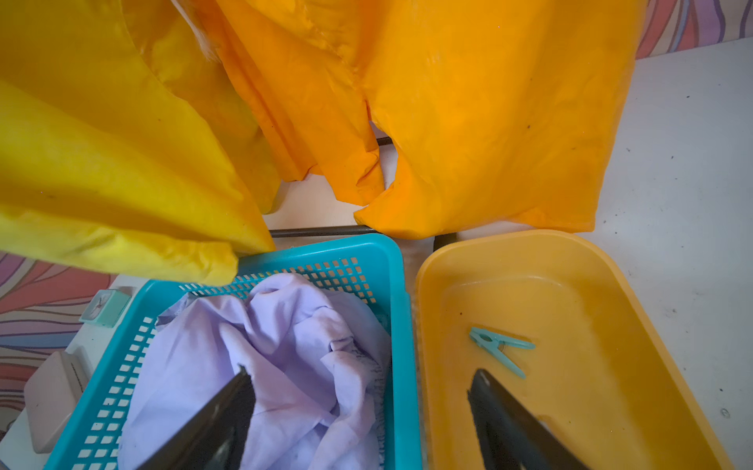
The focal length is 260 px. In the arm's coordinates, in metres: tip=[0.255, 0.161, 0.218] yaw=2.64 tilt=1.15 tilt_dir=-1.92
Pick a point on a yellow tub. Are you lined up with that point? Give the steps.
Yellow tub: pixel (612, 326)
Where the gripper would land if lowered vertically: (416, 418)
Error right in the picture ≈ 0.161 m
Error up in the picture ≈ 0.064 m
Picture right, in the arm's axes = (cos(yaw), sin(yaw)) = (cos(2.64), sin(2.64)) = (-0.877, 0.481)
Picture up, in the arm's axes = (-sin(yaw), cos(yaw)) = (-0.481, -0.877)
Move = error right × picture right + error up × picture up = 0.161 × (-0.877, 0.481) + 0.064 × (-0.481, -0.877) = (-0.172, 0.021) m
Target = tip + move = (0.255, 0.161) + (-0.172, 0.021) = (0.083, 0.182) m
Distance to move = √((-0.172)² + 0.021²) = 0.173 m
Lined up (within 0.02 m)? 0.173 ≥ 0.02, so no
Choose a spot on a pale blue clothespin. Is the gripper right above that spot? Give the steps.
Pale blue clothespin: pixel (497, 349)
Where the gripper would land if lowered vertically: (416, 418)
Error right in the picture ≈ 0.071 m
Error up in the picture ≈ 0.060 m
Picture right, in the arm's axes = (cos(yaw), sin(yaw)) = (cos(2.64), sin(2.64)) = (-0.877, 0.481)
Picture up, in the arm's axes = (-sin(yaw), cos(yaw)) = (-0.481, -0.877)
Move = error right × picture right + error up × picture up = 0.071 × (-0.877, 0.481) + 0.060 × (-0.481, -0.877) = (-0.091, -0.018) m
Target = tip + move = (0.255, 0.161) + (-0.091, -0.018) = (0.164, 0.143) m
Distance to move = √((-0.091)² + (-0.018)²) = 0.093 m
Lined up (within 0.02 m)? 0.093 ≥ 0.02, so no
